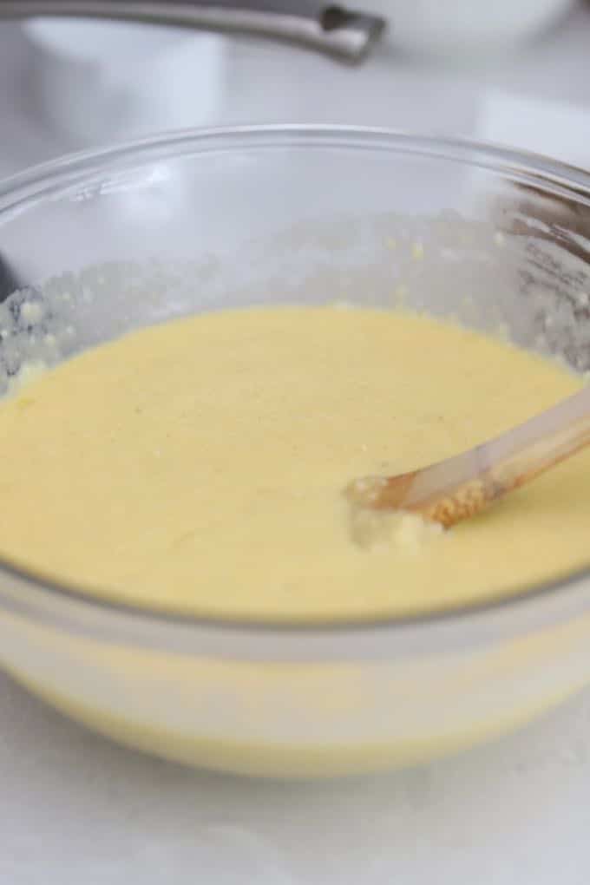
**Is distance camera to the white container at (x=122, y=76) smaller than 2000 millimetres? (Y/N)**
Y

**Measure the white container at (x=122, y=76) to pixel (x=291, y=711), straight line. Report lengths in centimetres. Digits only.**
41.5

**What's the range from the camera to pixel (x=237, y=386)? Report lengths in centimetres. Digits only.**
71.0

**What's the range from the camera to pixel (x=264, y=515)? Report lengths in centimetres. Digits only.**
63.2

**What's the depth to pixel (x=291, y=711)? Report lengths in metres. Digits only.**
0.548

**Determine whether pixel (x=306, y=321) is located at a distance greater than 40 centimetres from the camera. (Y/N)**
Y

